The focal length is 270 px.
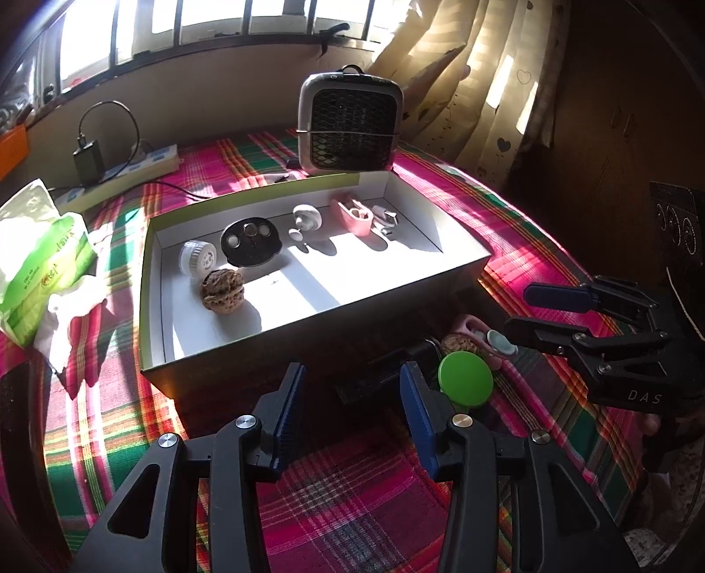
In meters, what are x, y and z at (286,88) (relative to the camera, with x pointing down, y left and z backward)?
(-0.448, 0.140, -0.436)

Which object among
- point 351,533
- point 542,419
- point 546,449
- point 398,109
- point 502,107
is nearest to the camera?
point 546,449

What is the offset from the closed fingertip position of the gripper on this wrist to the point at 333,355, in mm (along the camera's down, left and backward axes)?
(-1, 11, -31)

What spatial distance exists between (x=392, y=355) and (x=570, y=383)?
16.6cm

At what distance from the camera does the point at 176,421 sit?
11.8 centimetres

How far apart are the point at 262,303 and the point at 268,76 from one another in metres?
0.52

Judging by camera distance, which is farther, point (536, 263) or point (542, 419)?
point (536, 263)

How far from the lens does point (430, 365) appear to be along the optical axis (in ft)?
0.47

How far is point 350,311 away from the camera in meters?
0.15

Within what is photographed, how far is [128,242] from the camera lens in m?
0.20

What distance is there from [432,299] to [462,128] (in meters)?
0.69

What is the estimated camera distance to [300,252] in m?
0.21

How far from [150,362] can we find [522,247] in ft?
1.21

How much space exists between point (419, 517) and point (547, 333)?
0.394 ft

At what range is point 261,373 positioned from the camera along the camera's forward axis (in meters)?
0.15

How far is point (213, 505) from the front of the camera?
0.04 meters

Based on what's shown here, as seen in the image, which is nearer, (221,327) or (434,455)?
(434,455)

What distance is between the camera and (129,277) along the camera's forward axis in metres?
0.17

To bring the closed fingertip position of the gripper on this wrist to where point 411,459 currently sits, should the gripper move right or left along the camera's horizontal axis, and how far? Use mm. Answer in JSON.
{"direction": "right", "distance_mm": 32}

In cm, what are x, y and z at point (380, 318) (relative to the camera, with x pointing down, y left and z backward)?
(1.2, -1.8, -17.2)

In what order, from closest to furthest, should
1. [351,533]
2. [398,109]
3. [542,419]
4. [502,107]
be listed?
[351,533] → [542,419] → [398,109] → [502,107]

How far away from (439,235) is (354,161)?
13.9 centimetres

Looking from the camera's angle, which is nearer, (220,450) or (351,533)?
(220,450)

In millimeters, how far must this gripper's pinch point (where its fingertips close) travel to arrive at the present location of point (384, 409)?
35

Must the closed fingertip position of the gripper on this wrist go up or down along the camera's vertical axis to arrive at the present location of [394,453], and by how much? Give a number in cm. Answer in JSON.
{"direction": "down", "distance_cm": 4.7}

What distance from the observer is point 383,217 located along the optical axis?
0.797 ft

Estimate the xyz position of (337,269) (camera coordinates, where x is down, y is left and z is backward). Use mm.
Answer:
(-24, 11, -207)
